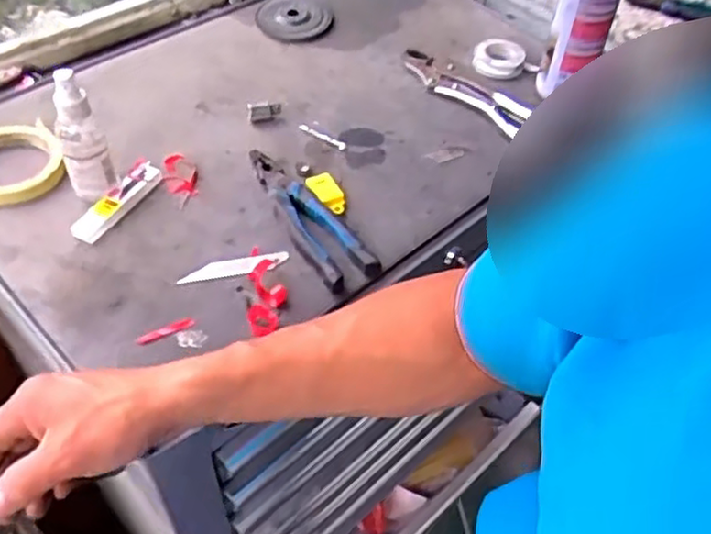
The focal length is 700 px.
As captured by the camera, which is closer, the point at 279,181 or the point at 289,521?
the point at 279,181

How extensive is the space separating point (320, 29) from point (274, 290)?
1.415ft

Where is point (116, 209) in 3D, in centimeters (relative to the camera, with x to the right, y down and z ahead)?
(-22.2, -5.3, 66.7)

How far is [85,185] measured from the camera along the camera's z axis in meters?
0.675

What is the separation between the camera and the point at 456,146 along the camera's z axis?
77.2 cm

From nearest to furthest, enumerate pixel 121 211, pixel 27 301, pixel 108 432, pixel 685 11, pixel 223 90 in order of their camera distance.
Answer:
1. pixel 108 432
2. pixel 27 301
3. pixel 121 211
4. pixel 223 90
5. pixel 685 11

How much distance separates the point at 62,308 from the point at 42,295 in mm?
23

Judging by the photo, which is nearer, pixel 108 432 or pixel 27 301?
pixel 108 432

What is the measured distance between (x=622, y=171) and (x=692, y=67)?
0.674 ft

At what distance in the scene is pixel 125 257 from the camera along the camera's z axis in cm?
64.5

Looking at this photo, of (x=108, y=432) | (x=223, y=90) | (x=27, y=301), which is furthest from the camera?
(x=223, y=90)

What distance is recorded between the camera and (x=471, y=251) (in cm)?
72.0

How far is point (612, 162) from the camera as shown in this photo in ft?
3.819

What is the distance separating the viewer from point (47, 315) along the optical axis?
0.601 m

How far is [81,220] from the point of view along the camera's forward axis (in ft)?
2.172

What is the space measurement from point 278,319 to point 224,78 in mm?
351

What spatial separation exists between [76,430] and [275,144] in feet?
1.373

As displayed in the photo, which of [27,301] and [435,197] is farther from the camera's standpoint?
[435,197]

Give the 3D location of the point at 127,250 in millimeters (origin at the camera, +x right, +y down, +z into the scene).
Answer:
(-207, -15, 651)

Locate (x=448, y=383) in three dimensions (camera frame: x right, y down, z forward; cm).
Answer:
(6.4, 8.0, 48.1)

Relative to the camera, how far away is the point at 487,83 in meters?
0.837

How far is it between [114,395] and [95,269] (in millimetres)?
238

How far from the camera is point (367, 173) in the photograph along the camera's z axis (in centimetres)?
74.2
